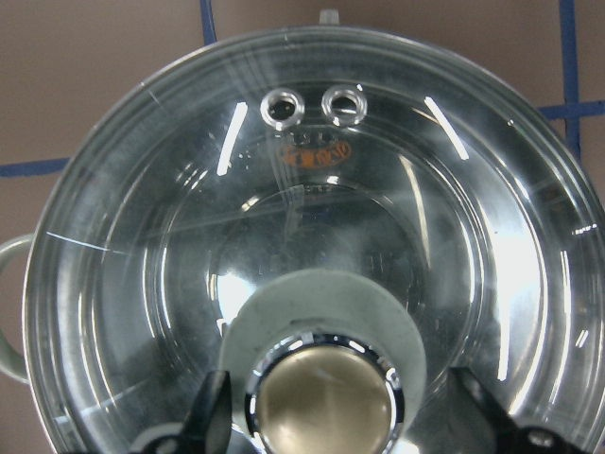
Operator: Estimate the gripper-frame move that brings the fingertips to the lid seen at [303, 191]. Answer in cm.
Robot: Left by 1.3 centimeters; up by 6.7 centimeters; forward by 11.4 centimeters
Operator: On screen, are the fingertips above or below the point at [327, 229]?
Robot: Below
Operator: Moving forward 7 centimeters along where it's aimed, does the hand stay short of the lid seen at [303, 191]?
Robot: Yes
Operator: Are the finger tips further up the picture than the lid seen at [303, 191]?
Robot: No
